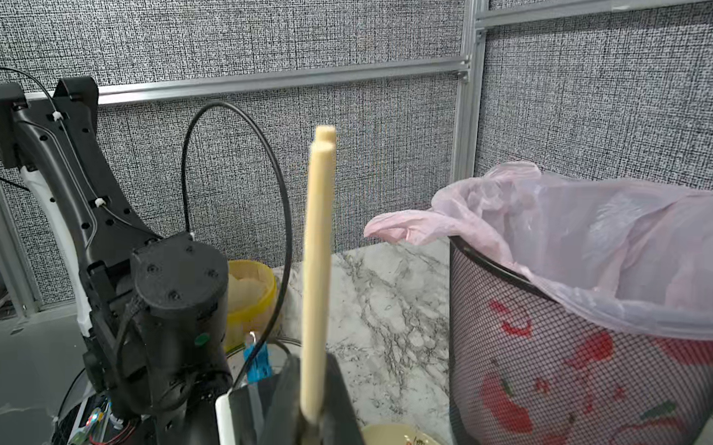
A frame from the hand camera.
Of the surface at (216,304) and the surface at (701,12), which one is farther from the camera?
Answer: surface at (701,12)
How far do you reckon the surface at (701,12) is from the surface at (696,58), in millimeters? Leave out the unit.
Answer: 56
If I'm looking through this camera, how far away is the surface at (685,418), in millimeters? Leave out the unit.
Answer: 306
Compute the depth of the surface at (685,154) in camera coordinates. Give it in millimeters. Leave out the unit.
Answer: 556
How far back from the lens is the surface at (125,436), in millimeters? Leave out the unit.
Answer: 426
